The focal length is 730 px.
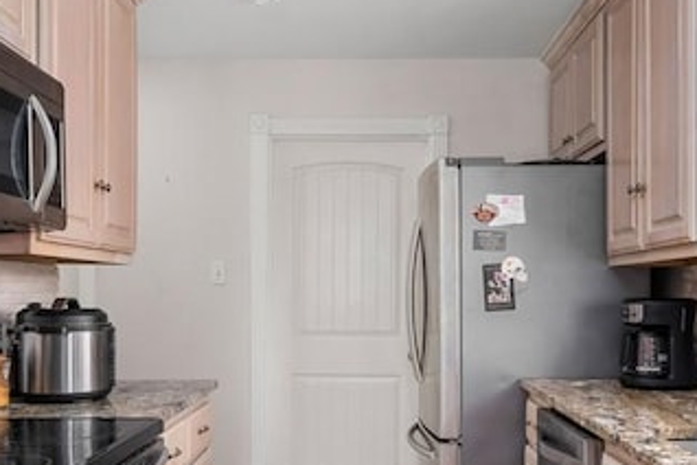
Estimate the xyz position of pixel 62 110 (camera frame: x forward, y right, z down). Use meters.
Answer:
(1.99, -0.75, -0.32)

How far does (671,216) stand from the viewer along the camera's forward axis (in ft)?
6.75

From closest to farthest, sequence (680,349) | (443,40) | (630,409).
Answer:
(630,409), (680,349), (443,40)

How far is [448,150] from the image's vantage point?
3.58 meters

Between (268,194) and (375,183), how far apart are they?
531 millimetres

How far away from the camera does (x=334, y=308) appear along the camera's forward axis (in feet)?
11.8

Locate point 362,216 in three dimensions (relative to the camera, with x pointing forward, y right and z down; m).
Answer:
(3.62, 0.07, -0.07)

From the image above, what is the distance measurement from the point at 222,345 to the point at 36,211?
1854 mm

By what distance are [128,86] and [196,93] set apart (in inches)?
40.1

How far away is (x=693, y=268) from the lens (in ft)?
8.57

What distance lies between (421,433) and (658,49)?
1.64 m

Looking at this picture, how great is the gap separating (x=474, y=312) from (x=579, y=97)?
1.04 meters

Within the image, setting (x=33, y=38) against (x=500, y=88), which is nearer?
(x=33, y=38)

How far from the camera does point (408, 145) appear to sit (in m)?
3.64

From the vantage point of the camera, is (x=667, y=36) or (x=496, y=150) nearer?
(x=667, y=36)

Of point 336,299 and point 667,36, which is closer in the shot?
point 667,36

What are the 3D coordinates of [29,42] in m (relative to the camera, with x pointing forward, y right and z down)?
(1.93, -0.81, -0.48)

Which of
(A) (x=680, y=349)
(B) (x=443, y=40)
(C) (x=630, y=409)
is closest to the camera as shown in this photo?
(C) (x=630, y=409)

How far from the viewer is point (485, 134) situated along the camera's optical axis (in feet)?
11.8

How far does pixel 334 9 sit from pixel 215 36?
63 centimetres

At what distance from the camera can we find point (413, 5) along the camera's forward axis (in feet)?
9.66

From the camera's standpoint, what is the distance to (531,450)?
245cm

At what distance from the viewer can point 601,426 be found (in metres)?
1.73
